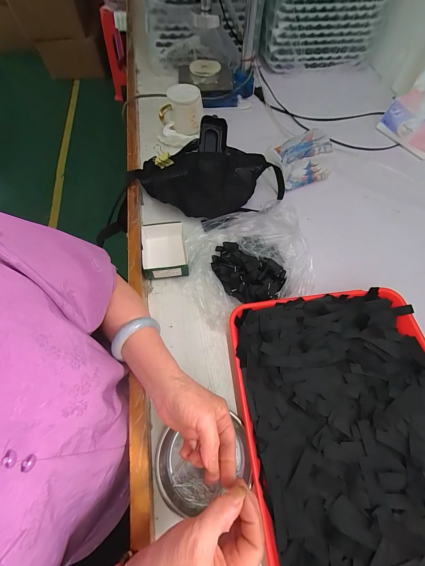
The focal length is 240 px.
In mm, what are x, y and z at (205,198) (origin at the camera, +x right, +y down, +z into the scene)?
(-14, -172, 493)

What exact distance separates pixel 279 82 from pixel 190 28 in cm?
34.3

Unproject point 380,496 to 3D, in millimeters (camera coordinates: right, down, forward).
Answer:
(206, 262, 298)

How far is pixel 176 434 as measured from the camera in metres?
0.35

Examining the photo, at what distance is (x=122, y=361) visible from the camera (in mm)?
340

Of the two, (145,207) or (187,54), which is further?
(187,54)

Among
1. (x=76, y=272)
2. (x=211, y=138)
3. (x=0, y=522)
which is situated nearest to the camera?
(x=0, y=522)

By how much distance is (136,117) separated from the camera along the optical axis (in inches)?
26.47

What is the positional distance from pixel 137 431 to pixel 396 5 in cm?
112.1

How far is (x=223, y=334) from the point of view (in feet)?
1.38

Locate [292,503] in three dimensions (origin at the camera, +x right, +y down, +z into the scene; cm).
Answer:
(10.1, 28.0, 30.8)

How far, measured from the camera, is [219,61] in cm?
69.5

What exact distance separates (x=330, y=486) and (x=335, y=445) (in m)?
0.05

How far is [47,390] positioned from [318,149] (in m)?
0.63

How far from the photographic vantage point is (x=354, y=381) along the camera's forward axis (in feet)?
1.16

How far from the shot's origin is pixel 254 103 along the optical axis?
705mm

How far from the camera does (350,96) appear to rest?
81.6 centimetres

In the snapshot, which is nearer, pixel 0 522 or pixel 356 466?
pixel 0 522

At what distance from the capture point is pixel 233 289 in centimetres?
43.8

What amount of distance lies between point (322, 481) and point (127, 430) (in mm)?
264

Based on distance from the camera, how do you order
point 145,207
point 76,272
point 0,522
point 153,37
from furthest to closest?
point 153,37
point 145,207
point 76,272
point 0,522

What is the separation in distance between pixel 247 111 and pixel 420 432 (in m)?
0.81

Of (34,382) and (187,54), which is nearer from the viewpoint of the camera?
(34,382)
